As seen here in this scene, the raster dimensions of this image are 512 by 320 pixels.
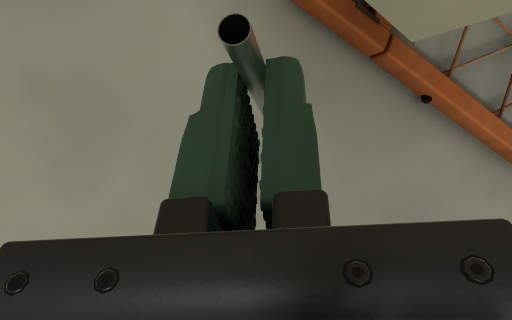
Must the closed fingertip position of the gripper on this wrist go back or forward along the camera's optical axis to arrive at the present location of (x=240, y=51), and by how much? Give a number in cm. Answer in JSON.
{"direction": "back", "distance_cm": 3.9}

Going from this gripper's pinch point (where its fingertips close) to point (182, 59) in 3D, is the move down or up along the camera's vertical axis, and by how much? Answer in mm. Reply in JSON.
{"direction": "up", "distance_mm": 73}

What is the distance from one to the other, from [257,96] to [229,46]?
38 millimetres

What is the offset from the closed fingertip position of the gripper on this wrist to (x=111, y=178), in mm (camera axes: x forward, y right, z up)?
(192, -124, -34)

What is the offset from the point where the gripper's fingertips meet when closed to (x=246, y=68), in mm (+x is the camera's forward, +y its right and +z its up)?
(-28, -5, 6)

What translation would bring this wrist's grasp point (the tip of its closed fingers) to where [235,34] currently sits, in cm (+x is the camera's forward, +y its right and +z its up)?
(-3.2, -0.7, 1.4)

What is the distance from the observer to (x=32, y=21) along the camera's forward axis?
0.979 ft

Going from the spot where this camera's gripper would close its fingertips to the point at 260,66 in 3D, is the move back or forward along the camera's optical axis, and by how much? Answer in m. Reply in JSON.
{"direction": "back", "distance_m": 0.024}

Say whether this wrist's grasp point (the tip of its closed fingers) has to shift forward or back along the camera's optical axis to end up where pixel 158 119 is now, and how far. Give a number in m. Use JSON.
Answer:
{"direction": "forward", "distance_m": 0.209}

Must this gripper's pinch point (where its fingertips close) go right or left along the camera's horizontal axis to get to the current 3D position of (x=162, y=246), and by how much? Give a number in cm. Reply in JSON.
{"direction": "left", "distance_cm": 1.9}

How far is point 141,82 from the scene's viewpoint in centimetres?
33.3

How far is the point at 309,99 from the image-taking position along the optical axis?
15.88 inches

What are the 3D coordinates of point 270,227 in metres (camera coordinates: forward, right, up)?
(0.090, 0.003, -0.016)

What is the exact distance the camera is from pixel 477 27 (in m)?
0.512

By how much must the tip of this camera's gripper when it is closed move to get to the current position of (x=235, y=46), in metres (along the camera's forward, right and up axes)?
(-0.042, -0.007, 0.008)

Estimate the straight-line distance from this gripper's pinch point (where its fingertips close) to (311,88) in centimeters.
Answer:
28.6

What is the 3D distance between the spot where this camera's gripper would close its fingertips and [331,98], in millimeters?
300

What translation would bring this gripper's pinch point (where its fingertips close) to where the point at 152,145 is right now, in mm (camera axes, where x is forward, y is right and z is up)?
(206, -93, -6)
